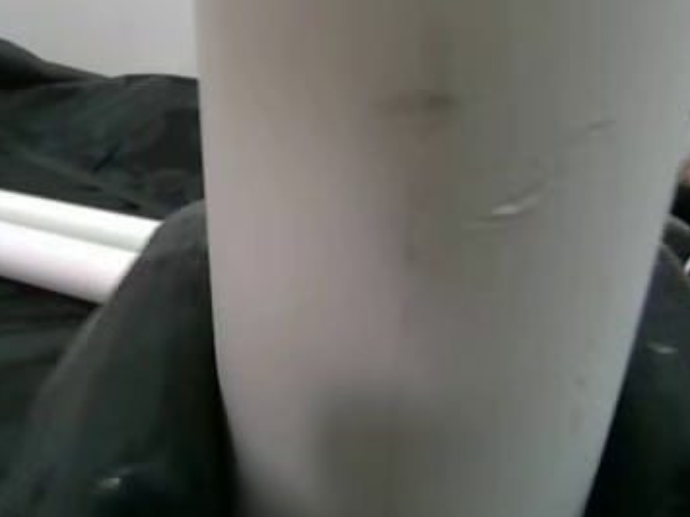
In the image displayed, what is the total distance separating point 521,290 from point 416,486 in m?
0.017

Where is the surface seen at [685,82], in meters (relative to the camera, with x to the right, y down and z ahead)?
(0.027, -0.014, 0.062)

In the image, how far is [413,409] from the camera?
5.7cm

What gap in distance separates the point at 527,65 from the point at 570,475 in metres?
0.032

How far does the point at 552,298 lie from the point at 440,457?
0.014 metres

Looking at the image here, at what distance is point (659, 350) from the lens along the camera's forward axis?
0.063 metres

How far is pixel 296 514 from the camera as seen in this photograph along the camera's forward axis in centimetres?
6.4

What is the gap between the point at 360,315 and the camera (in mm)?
55

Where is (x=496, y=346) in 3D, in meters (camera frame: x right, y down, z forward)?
(0.010, 0.006, 0.056)

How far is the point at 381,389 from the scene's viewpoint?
0.186 feet

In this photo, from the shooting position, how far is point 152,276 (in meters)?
0.070

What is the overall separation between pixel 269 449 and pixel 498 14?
1.46 inches

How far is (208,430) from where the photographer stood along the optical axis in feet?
0.200

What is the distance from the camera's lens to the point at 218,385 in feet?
0.212

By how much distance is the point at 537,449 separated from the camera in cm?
6.0

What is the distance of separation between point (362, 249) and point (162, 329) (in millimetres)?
19

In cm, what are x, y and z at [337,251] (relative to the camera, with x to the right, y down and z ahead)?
(-0.1, -0.1, 5.5)
